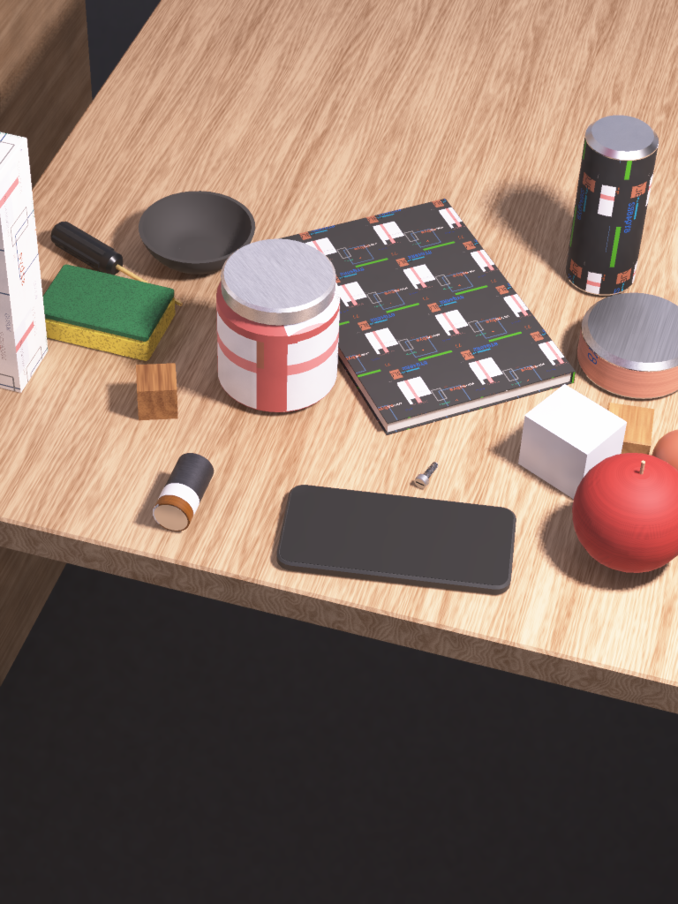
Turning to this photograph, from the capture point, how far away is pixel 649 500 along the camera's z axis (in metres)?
1.22

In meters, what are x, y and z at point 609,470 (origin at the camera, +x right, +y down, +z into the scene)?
(0.174, 0.012, 1.241)

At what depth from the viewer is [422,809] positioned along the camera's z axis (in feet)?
7.40

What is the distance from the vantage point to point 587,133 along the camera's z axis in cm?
139.6

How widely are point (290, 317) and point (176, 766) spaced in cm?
109.8

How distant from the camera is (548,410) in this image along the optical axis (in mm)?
1312

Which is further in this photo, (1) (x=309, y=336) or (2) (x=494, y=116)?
(2) (x=494, y=116)

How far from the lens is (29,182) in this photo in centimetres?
129.8

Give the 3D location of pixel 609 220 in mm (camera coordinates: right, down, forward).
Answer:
(198, -170, 1416)

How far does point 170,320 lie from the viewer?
56.36 inches

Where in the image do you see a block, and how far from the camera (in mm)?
[568, 439], 1293 mm

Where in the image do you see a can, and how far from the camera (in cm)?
[631, 345], 137.9 cm

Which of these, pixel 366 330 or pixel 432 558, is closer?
pixel 432 558

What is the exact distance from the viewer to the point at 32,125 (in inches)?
80.98

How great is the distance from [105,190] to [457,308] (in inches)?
12.32

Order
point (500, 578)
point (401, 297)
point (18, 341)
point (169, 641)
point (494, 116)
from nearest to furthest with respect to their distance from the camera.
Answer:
1. point (500, 578)
2. point (18, 341)
3. point (401, 297)
4. point (494, 116)
5. point (169, 641)

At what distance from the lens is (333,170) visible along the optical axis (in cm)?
157.4

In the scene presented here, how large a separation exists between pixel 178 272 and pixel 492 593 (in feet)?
1.28

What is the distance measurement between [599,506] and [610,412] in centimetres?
10.4
